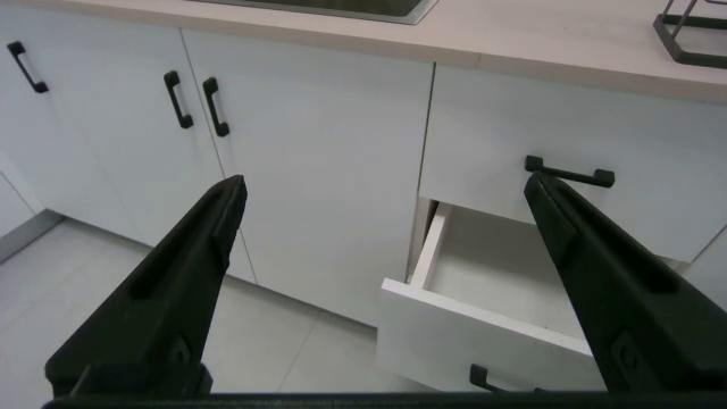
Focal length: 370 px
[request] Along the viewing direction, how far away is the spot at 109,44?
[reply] ~62.8 cm
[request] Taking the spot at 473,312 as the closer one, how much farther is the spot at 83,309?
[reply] ~56.5 cm
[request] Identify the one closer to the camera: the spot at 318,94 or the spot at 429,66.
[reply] the spot at 429,66
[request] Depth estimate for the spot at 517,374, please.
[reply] ~47.4 cm
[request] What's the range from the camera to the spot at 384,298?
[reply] ~47.9 cm
